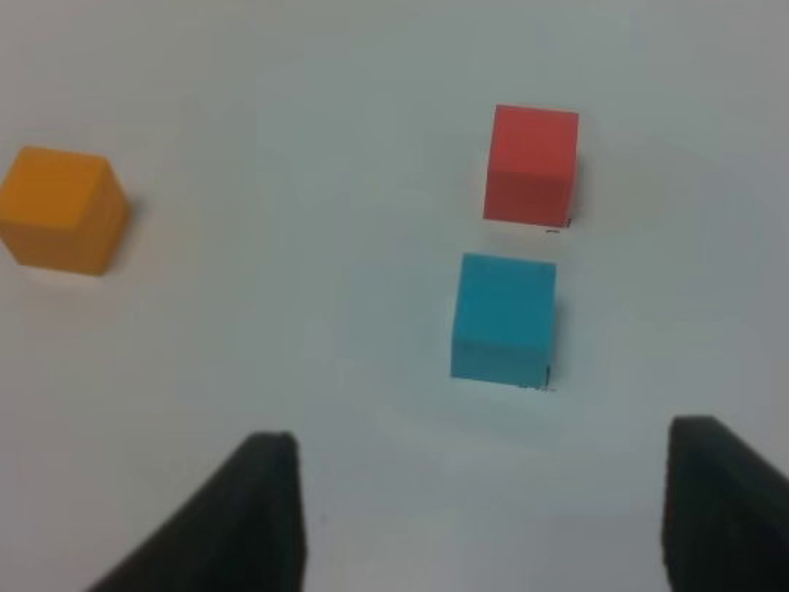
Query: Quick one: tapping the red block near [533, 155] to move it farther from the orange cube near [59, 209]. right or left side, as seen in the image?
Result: left
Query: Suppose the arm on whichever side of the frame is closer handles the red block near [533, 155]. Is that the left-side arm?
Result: no
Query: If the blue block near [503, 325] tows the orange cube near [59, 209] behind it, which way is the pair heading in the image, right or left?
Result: right
